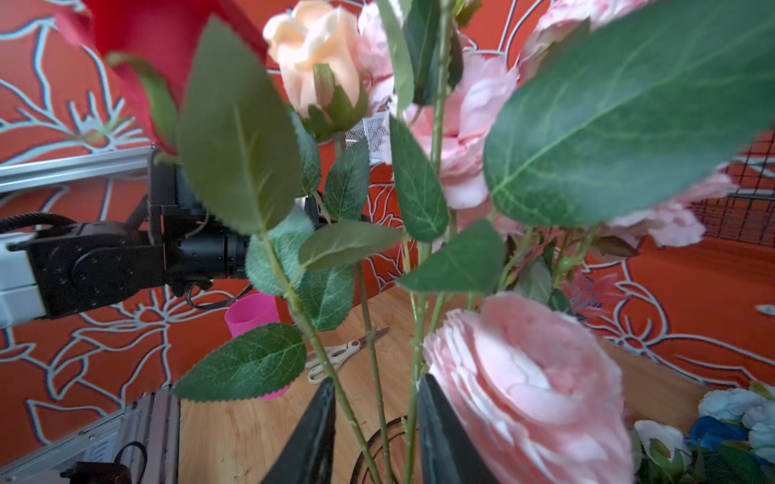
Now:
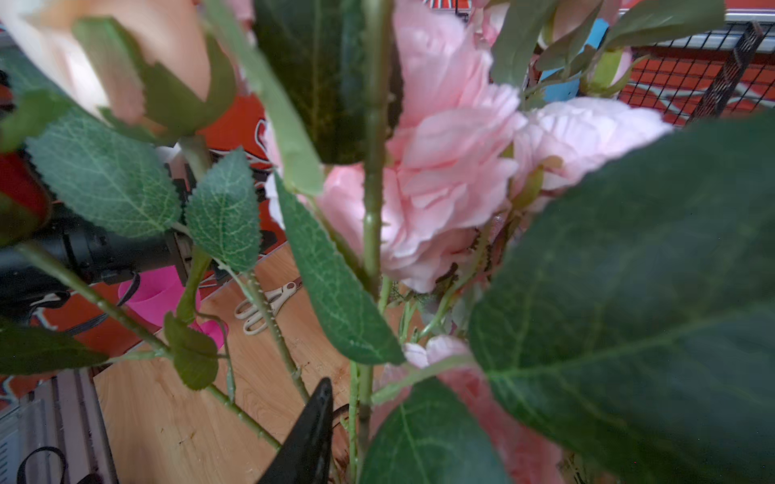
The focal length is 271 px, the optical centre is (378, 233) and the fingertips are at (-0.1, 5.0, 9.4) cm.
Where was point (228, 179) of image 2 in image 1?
[355, 155]
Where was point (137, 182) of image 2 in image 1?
[303, 161]
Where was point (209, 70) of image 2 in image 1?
[357, 95]
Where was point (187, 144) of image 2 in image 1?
[336, 137]
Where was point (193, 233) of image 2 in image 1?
[326, 195]
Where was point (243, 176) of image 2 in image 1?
[364, 153]
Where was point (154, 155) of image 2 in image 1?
[315, 145]
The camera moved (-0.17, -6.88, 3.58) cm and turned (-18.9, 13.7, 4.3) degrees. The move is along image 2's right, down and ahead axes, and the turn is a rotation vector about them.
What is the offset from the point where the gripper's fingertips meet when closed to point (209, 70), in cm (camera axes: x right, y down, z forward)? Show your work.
Match in image 1: (357, 95)
Lens distortion: small, but non-square pixels can throw off triangulation
Estimated depth ≈ 7.8 cm
Right of the camera ≈ -4.9 cm
Down from the camera ≈ -4.4 cm
From the fingertips = (right, down, depth) - fingertips = (-4.9, -4.4, 7.8) - (-0.1, 5.0, 9.4) = (-4.8, -9.4, -1.6) cm
Would closing now pinch that exact spot? no
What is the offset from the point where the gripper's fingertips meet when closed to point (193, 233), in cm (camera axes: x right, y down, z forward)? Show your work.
Match in image 1: (326, 195)
Lens distortion: small
Corrected for the turn = (326, 195) rotated by (18.9, -13.7, -4.3) degrees = (236, 95)
Disparity in y = 95 - 233 = -138 px
Pixels from centre = 95 - 233 = -138 px
Depth = (focal length × move down - pixels from centre × move ahead) / disparity = (271 × (-6.88) - (-138) × 3.58) / (-138) = (-1864.48 - (-494.04)) / (-138) = -1370.44 / (-138) = 9.9 cm
Right of the camera = (x - centre x) × depth / focal length = (193 - 378) × 9.9 / 271 = -6.8 cm
Down from the camera = (y - centre y) × depth / focal length = (233 - 233) × 9.9 / 271 = 0.0 cm
From the fingertips = (right, down, depth) - fingertips = (-6.8, 0.0, 9.9) - (-0.1, 5.0, 9.4) = (-6.7, -5.0, 0.5) cm
Would closing now pinch that exact spot? no
